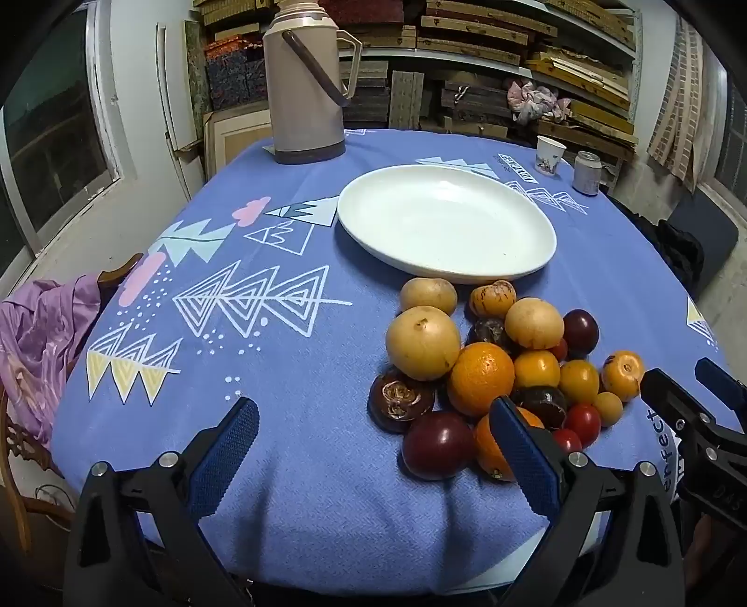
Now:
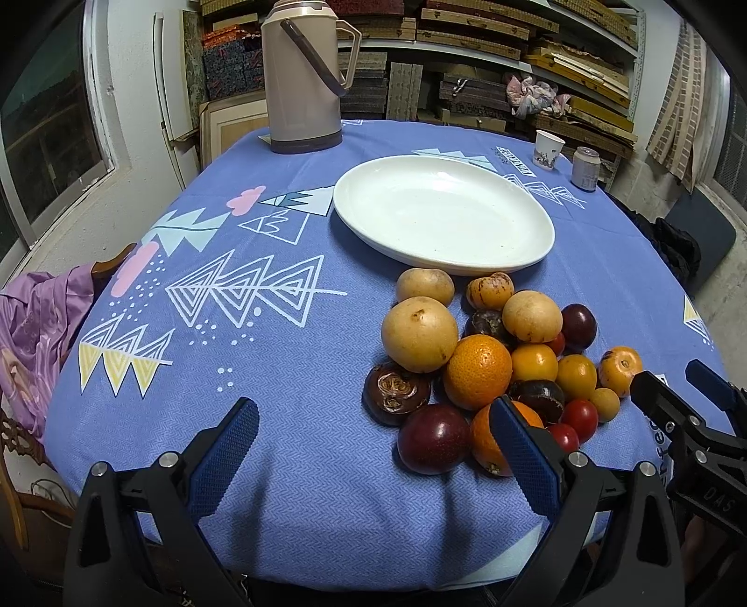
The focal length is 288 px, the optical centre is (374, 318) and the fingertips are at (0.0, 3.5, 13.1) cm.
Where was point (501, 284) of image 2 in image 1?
[503, 292]
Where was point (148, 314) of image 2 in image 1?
[155, 323]
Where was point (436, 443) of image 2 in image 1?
[439, 449]
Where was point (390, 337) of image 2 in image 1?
[394, 346]
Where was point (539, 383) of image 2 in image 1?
[541, 389]
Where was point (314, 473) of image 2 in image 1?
[321, 480]
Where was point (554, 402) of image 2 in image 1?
[556, 407]
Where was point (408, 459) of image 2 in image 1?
[412, 465]
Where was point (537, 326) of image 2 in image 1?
[539, 332]
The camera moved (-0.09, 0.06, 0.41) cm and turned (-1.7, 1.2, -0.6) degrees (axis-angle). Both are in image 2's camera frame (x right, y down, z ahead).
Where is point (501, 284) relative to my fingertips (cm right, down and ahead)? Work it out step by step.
In image 1: (503, 292)
Lens distortion: small
Corrected for the turn = (503, 292) rotated by (1.7, -1.2, 0.6) degrees = (497, 285)
Parallax in x = 497 - 501 = -4 px, too small to triangulate
Depth ≈ 20.9 cm
Right of the camera ≈ 10.0 cm
Down from the camera ≈ -2.6 cm
Offset = (right, down, depth) - fingertips = (10.0, -2.6, 20.9) - (0.0, 3.5, 13.1) = (10.0, -6.1, 7.8) cm
Would the fingertips close on that exact spot? no
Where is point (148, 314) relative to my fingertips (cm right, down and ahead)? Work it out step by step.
In image 1: (155, 323)
Lens distortion: too large to triangulate
Depth ≈ 22.1 cm
Right of the camera ≈ -22.6 cm
Down from the camera ≈ -0.4 cm
Offset = (right, down, depth) - fingertips = (-22.6, -0.4, 22.1) - (0.0, 3.5, 13.1) = (-22.6, -3.9, 9.0) cm
Would the fingertips close on that exact spot? no
